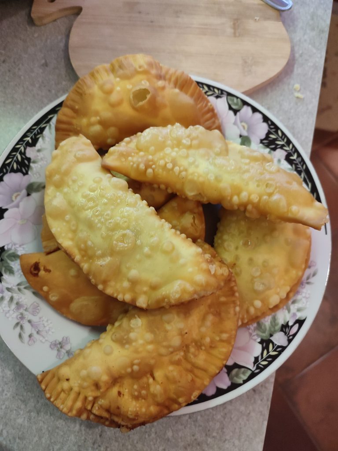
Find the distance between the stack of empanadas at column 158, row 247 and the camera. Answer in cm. approximately 35.2 centimetres
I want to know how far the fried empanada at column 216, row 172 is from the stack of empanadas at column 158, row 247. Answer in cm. approximately 6.9 centimetres
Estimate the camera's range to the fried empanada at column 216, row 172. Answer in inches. approximately 14.5 inches
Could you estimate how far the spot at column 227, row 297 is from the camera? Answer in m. approximately 0.372 metres
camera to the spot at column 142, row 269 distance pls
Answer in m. approximately 0.353 metres
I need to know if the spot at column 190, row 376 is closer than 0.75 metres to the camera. yes
